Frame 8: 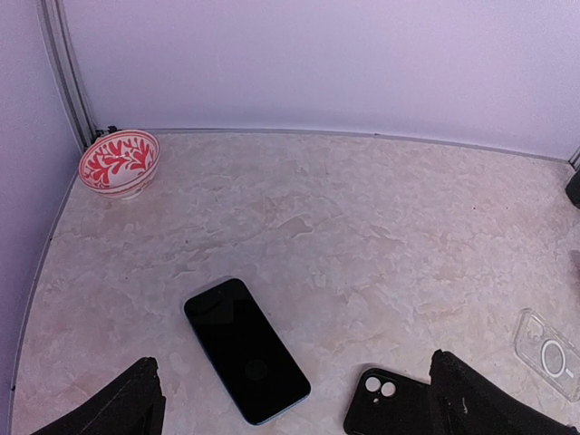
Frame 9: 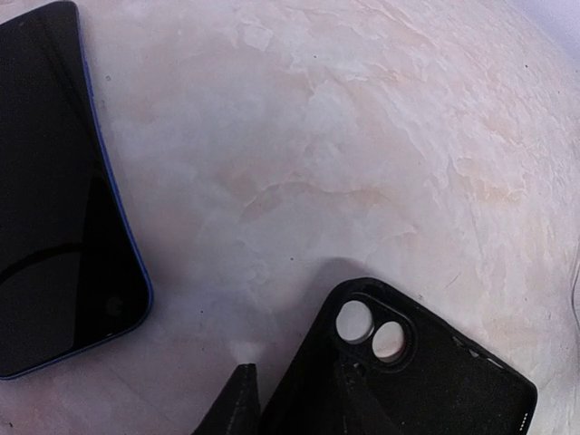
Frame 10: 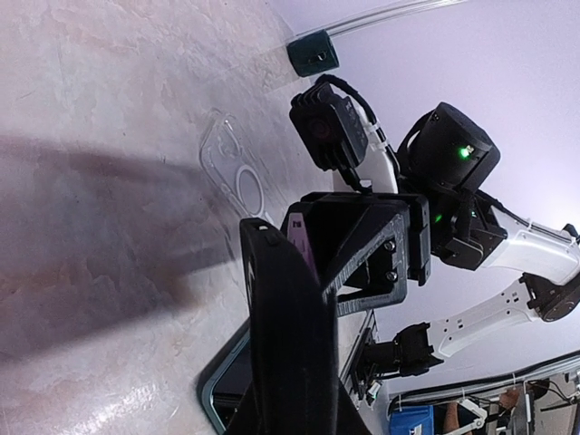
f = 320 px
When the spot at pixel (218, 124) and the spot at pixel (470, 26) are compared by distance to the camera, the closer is the spot at pixel (218, 124).
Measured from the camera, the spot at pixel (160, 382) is 6.1 inches away.
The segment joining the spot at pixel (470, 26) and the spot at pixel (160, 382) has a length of 37.2 inches.
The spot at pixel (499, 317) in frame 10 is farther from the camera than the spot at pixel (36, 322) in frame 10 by 14.3 inches.
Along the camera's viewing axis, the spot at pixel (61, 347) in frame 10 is 4.3 inches out.
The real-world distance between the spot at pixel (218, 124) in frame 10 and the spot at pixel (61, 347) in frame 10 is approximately 9.0 inches.
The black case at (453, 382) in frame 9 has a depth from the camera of 4.6 inches.
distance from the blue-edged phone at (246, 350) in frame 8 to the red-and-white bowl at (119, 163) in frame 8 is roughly 12.5 inches
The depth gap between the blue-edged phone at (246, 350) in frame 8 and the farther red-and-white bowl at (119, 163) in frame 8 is 4.8 inches.
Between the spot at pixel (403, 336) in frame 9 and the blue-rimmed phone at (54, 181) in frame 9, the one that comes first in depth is the blue-rimmed phone at (54, 181) in frame 9.
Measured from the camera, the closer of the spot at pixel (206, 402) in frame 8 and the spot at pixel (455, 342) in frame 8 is the spot at pixel (206, 402) in frame 8.
